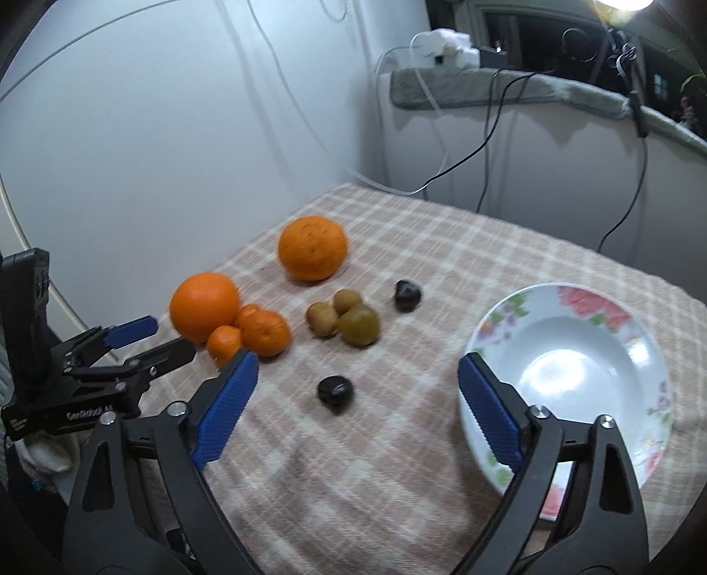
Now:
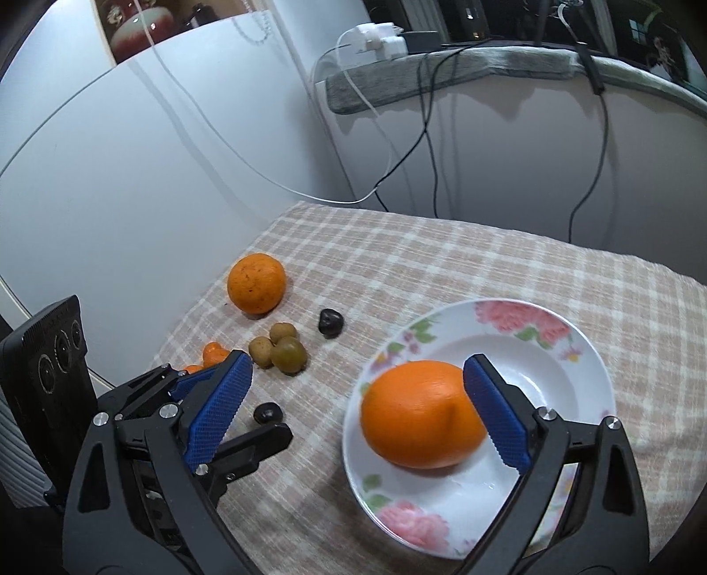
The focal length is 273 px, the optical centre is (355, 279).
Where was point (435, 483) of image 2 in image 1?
hidden
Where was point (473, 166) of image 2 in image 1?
[519, 181]
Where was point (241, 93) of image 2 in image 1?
[312, 61]
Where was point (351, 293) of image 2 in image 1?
[423, 271]
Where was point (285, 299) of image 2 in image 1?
[342, 270]
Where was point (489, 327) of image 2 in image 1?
[569, 309]
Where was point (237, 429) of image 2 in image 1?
[285, 411]
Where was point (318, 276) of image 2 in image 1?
[380, 252]
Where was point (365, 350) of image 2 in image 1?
[445, 326]
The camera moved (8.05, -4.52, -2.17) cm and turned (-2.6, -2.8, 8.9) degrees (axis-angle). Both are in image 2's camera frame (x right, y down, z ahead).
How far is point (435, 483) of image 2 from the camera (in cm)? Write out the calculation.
In image 1: hidden, so can't triangulate
Depth ≈ 13.0 cm
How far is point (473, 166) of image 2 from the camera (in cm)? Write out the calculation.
In image 1: (519, 181)
Lens distortion: too large to triangulate
Depth ≈ 38.7 cm
